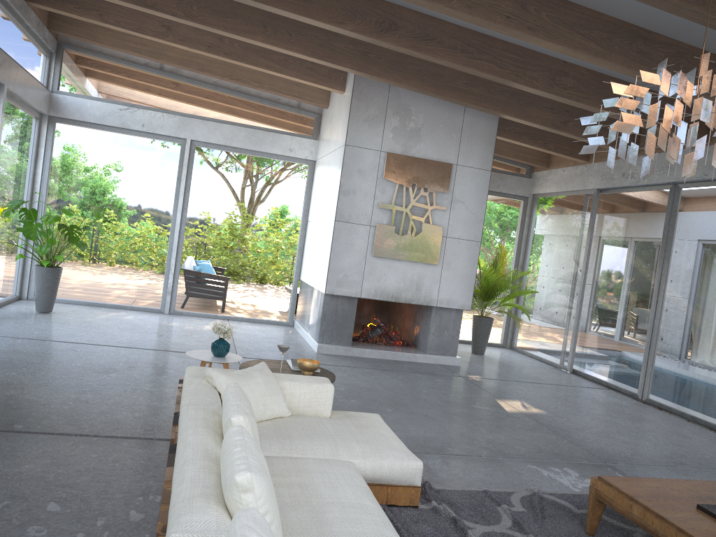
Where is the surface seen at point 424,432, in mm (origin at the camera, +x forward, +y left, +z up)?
(5082, -542, -1344)

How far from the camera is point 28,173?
28.7 ft

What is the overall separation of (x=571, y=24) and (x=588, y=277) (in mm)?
4768

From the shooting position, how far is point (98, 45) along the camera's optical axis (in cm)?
906

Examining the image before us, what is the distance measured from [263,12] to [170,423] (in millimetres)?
4674

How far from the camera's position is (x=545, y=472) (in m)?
4.50

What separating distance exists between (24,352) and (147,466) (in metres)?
3.01

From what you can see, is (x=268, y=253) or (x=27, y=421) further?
(x=268, y=253)

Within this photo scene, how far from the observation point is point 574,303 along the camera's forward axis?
9289mm

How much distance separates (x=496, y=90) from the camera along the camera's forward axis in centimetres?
765

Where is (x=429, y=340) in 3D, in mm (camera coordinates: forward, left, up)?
(8465, -978, -988)

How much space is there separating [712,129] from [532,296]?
8013mm

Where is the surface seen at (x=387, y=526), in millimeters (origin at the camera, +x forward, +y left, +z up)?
(2602, -125, -1081)

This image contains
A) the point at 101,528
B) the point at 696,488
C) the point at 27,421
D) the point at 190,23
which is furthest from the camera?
the point at 190,23

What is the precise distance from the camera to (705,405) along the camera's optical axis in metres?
6.85

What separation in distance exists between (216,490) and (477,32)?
5.46m

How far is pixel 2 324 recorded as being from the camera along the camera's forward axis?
23.1 feet

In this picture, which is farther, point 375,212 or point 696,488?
point 375,212

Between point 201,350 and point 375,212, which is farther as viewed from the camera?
point 375,212

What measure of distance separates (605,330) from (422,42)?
4.87m

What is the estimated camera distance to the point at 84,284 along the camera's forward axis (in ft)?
30.3

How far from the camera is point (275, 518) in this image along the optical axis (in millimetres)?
2116

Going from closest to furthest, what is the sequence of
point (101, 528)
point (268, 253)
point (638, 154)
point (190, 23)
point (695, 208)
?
point (101, 528), point (190, 23), point (695, 208), point (638, 154), point (268, 253)
